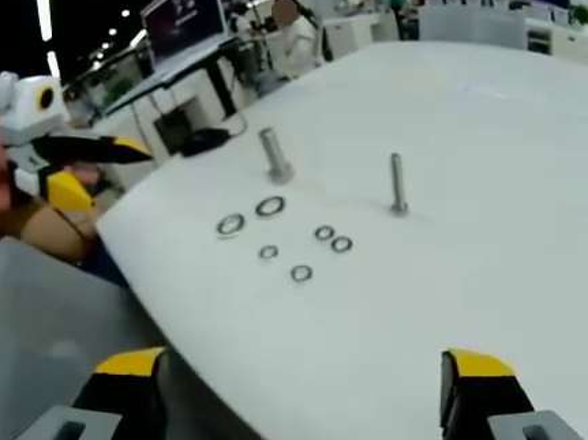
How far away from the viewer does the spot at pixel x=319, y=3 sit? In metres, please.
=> The camera is 3.704 metres from the spot at pixel x=319, y=3.
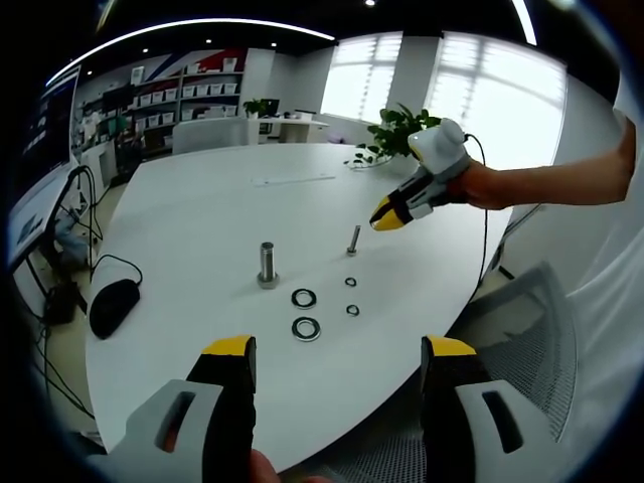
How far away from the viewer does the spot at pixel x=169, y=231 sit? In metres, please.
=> The camera is 0.344 metres from the spot at pixel x=169, y=231.
